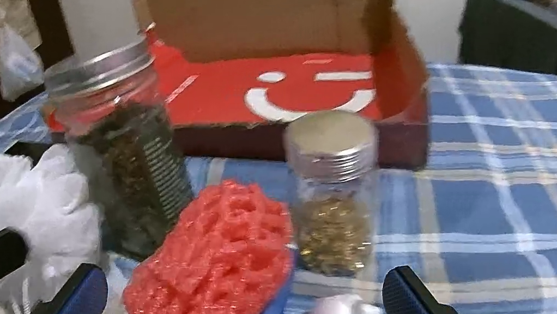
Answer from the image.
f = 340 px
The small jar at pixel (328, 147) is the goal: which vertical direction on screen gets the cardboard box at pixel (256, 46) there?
down
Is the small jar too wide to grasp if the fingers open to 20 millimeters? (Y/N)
Y
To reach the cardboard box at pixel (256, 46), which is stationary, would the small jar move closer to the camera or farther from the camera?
farther
